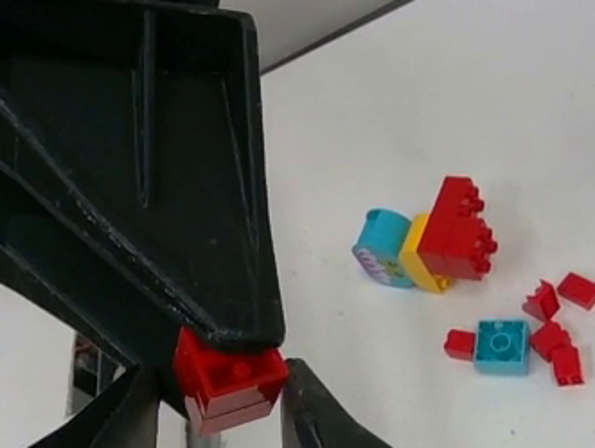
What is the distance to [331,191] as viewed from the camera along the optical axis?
0.643 metres

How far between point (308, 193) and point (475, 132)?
0.153m

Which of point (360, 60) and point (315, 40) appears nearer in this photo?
point (360, 60)

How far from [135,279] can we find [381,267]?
40.8 centimetres

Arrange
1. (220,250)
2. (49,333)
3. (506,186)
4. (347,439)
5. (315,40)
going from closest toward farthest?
(347,439) < (220,250) < (506,186) < (49,333) < (315,40)

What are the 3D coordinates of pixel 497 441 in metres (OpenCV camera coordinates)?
(0.127, 0.139, 0.452)

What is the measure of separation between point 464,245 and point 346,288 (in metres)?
0.127

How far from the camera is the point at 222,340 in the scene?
127 mm

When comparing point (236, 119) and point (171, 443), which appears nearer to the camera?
point (236, 119)

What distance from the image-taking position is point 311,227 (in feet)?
2.060

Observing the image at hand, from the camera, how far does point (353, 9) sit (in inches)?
33.29

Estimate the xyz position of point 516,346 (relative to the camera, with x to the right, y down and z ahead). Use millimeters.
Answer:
(142, 80, 469)

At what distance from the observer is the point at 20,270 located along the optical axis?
0.164 m

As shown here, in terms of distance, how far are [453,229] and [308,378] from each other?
14.70 inches

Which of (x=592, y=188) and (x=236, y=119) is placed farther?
(x=592, y=188)

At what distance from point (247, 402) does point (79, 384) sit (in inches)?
22.67

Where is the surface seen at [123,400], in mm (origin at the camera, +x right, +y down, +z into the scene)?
(-29, 29, 114)

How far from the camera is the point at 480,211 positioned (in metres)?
0.558

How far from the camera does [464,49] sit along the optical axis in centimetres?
66.7

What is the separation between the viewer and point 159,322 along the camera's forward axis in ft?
0.500

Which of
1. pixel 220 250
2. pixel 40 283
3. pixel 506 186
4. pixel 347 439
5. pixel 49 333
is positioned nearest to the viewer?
pixel 347 439

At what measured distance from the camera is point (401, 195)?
1.979 feet

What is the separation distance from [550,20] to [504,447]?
37.7cm
